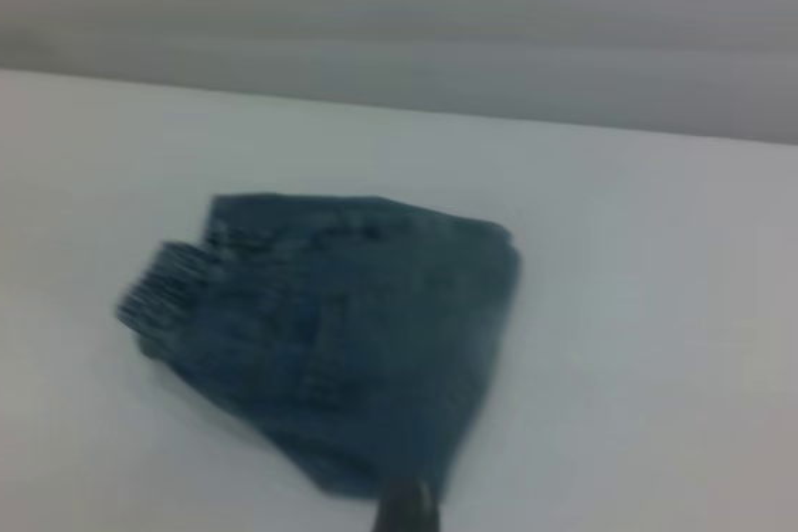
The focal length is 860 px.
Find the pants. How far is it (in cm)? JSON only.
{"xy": [345, 339], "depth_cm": 62.8}
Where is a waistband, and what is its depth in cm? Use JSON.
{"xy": [162, 297], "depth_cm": 65.1}
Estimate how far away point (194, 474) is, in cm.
63.3
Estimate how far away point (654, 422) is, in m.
0.608
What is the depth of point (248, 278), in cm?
66.6
